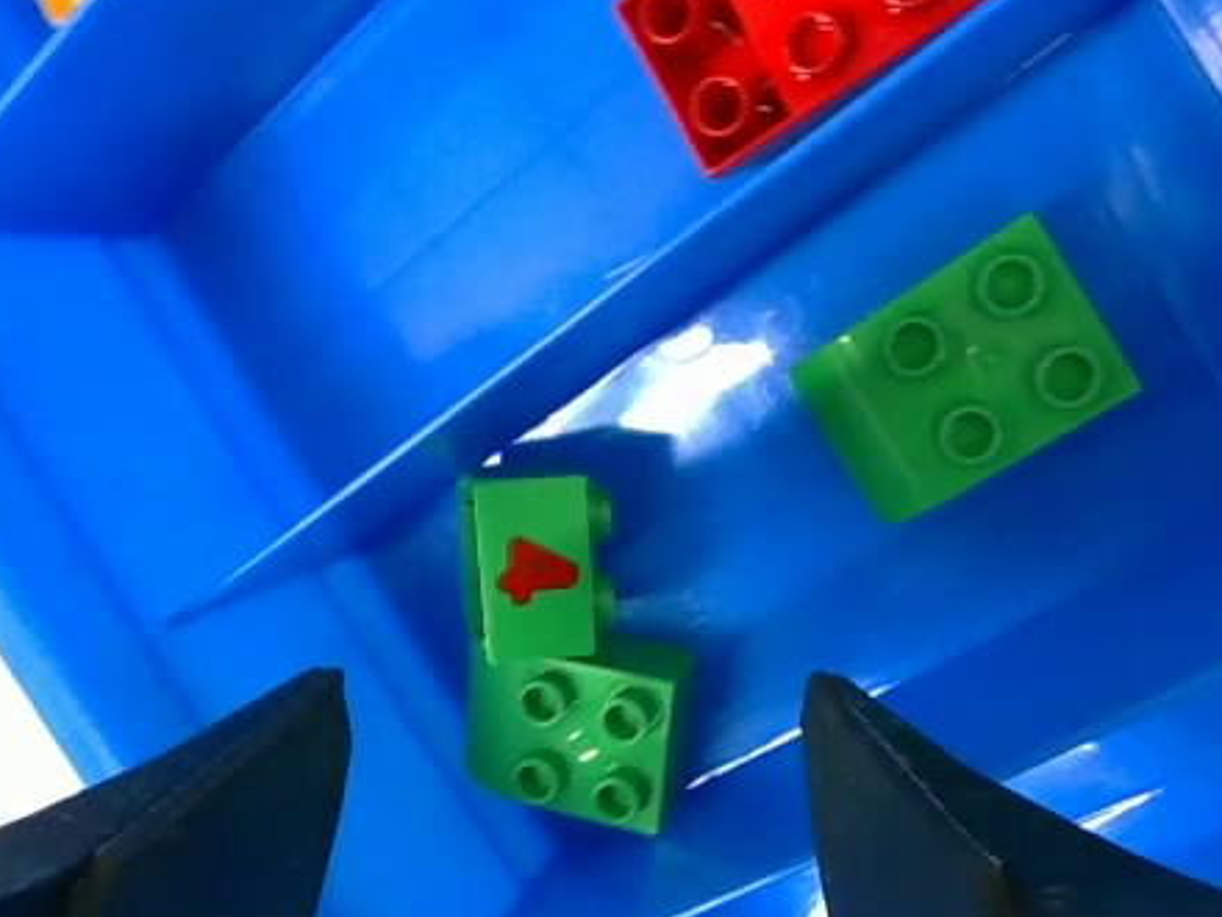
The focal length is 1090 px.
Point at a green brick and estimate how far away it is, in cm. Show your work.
Pixel: (992, 359)
Endpoints: (841, 454), (1088, 299)
Size in pixels = sqrt((1088 - 841)^2 + (454 - 299)^2) = 292 px
Real size: about 4.4 cm
Distance = focal length * real size / size in pixels = 1090 * 4.4 / 292 = 16.4 cm
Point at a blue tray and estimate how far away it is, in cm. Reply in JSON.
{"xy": [173, 287], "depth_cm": 23.0}
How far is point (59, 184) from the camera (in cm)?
19.6
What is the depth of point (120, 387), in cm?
20.3
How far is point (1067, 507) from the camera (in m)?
0.185
